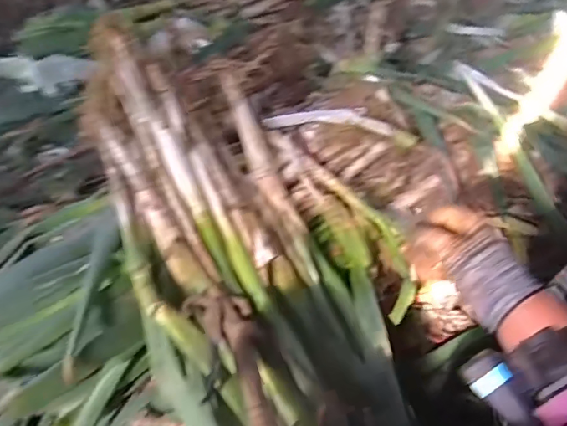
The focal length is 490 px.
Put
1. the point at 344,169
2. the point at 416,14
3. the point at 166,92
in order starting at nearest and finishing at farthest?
the point at 166,92, the point at 344,169, the point at 416,14

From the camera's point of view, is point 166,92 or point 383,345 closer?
point 383,345

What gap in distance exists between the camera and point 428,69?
116.4 cm

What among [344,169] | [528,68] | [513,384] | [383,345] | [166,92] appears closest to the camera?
[513,384]

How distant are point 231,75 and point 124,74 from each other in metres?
0.16

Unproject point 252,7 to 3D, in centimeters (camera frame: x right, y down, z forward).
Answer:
(-6.6, -49.7, 126.1)

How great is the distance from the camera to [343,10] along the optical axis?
1311 millimetres

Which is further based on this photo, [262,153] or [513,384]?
[262,153]

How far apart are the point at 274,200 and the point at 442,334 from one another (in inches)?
14.87

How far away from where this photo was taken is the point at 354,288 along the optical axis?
0.71m

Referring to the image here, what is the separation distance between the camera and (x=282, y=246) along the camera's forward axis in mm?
719

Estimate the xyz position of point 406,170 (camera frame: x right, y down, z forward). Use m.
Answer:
(0.220, -0.072, 0.850)

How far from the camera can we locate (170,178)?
0.73m

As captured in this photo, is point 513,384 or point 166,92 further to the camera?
point 166,92

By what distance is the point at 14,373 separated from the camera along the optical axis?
657 millimetres

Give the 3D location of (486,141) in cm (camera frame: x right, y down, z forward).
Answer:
(37.2, -12.8, 87.2)

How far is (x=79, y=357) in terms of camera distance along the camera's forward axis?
606mm

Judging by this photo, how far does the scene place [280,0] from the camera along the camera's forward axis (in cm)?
129.8

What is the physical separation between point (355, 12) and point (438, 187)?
65.7 cm

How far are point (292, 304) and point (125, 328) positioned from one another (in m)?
0.23

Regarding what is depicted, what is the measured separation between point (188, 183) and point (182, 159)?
0.04 metres

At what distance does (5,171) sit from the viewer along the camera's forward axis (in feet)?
3.19

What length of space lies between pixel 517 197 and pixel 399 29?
59.9 centimetres
